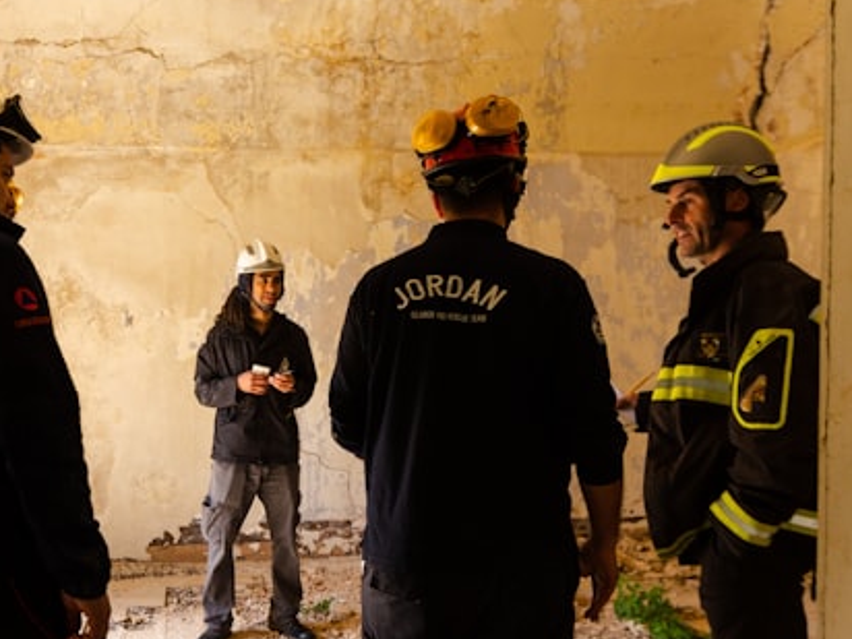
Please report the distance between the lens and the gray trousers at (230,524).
around 4.23 m
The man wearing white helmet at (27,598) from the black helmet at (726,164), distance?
around 1.76 m
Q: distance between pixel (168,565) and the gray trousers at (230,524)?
around 1.15 m
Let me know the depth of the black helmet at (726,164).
around 2.34 m
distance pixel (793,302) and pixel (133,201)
around 3.53 m
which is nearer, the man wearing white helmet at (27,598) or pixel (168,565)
the man wearing white helmet at (27,598)
